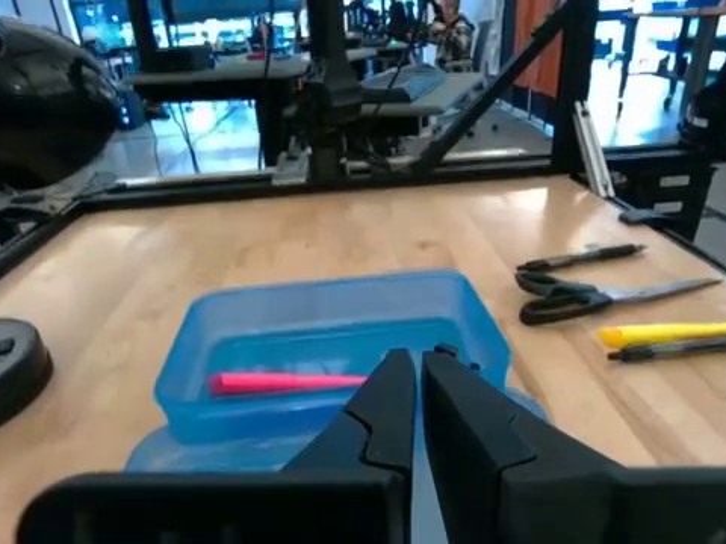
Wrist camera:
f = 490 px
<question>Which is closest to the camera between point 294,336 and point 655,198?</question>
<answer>point 294,336</answer>
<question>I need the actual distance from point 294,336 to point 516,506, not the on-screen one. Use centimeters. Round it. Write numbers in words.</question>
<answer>thirty-seven centimetres</answer>
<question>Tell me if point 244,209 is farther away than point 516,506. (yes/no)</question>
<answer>yes</answer>
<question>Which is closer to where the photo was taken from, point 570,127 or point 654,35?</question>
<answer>point 570,127</answer>
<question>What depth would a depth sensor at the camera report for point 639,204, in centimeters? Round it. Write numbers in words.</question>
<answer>eighty centimetres</answer>
